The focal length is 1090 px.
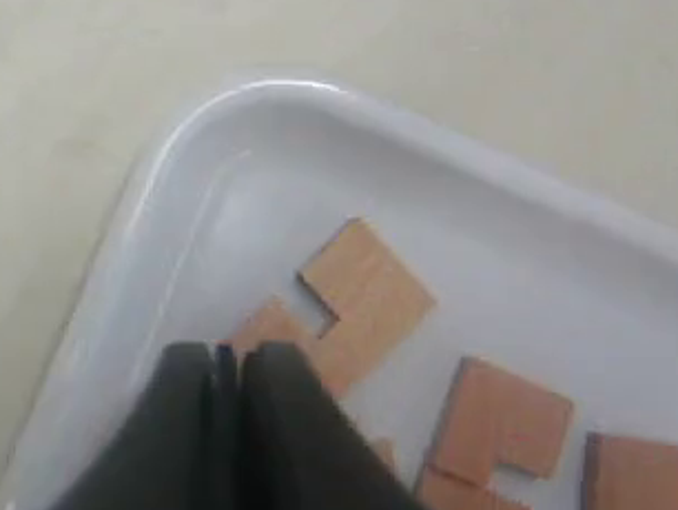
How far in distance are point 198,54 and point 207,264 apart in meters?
0.045

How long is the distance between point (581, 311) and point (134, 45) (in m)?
0.113

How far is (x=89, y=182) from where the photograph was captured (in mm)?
225

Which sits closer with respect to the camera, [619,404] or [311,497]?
[311,497]

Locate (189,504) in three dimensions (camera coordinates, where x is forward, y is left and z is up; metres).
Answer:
(0.082, 0.011, -0.019)

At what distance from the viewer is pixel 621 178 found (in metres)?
0.248

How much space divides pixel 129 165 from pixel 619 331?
0.369ft

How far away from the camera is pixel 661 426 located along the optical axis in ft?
0.815

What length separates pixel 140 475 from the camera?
86 mm

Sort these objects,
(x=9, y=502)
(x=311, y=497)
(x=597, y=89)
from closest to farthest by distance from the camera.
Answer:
(x=311, y=497) < (x=9, y=502) < (x=597, y=89)

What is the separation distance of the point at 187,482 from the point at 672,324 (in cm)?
18.4

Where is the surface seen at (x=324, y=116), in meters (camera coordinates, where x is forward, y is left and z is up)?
(0.234, 0.003, 0.030)

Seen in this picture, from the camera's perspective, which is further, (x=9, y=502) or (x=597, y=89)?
(x=597, y=89)

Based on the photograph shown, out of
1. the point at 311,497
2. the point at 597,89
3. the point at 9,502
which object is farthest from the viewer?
the point at 597,89

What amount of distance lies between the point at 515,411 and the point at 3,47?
132 mm

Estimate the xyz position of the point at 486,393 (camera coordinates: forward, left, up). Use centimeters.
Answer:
(23.6, -3.1, -2.9)

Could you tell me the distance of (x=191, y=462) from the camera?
89 mm

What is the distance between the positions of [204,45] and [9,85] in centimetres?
4.2

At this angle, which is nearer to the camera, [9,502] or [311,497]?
[311,497]

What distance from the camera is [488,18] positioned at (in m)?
0.243

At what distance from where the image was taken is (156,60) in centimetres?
22.8

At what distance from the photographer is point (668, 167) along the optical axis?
0.250 m

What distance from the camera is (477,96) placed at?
0.794ft
